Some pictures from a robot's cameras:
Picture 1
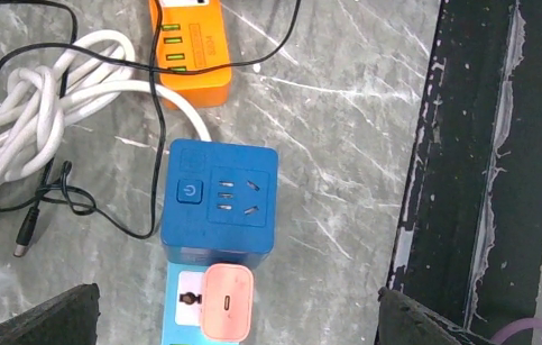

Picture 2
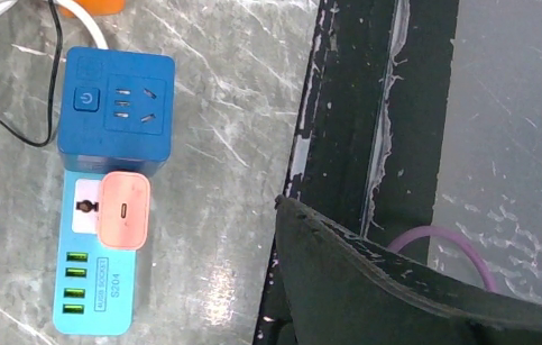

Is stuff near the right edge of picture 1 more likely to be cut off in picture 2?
No
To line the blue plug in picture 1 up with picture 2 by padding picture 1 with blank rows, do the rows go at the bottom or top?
Bottom
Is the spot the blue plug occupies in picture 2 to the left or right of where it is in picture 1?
Left
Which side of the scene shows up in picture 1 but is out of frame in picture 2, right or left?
Left
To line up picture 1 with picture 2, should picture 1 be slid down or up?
Up
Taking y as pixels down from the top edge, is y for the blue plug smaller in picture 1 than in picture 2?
No
